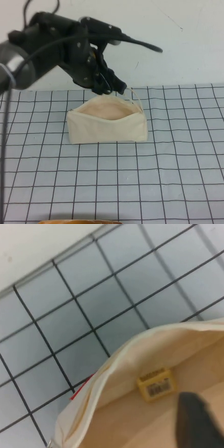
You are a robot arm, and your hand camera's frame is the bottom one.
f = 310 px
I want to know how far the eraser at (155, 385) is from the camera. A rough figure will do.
0.29 m from the camera.
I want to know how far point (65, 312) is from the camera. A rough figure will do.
0.34 m from the camera.
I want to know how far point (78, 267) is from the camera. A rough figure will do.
0.35 m from the camera.
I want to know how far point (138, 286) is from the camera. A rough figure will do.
0.34 m from the camera.
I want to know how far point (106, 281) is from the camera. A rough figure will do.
0.34 m from the camera.
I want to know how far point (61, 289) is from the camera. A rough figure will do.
0.34 m from the camera.
